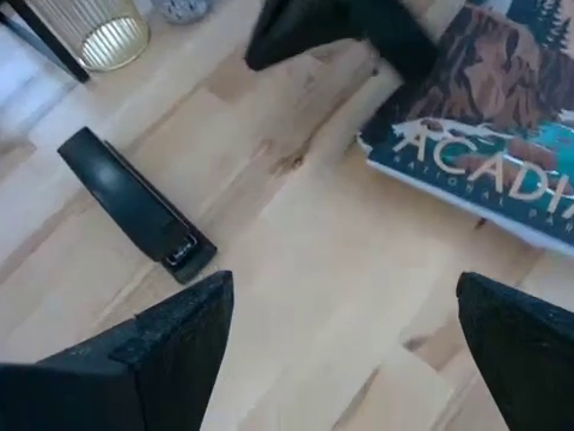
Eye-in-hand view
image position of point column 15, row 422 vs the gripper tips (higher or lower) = lower
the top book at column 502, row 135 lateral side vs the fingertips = right
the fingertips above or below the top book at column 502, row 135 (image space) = below
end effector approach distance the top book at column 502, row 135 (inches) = 6.2
